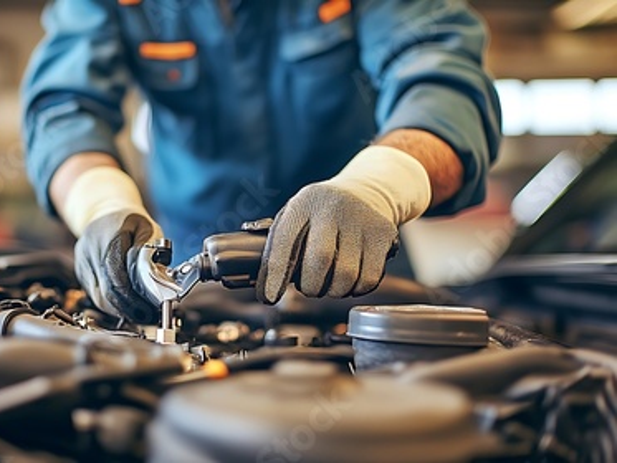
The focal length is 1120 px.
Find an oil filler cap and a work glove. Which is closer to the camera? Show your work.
Oil filler cap: at (419, 324), depth ≈ 77.1 cm
Work glove: at (343, 227), depth ≈ 95.0 cm
Compare the depths: 77.1 < 95.0
Answer: oil filler cap
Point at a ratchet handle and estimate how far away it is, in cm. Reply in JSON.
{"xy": [240, 255], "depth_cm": 90.0}
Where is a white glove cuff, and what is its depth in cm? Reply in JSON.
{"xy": [387, 182], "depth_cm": 104.2}
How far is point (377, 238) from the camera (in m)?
0.964
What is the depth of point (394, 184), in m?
1.047
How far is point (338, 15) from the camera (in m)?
1.346
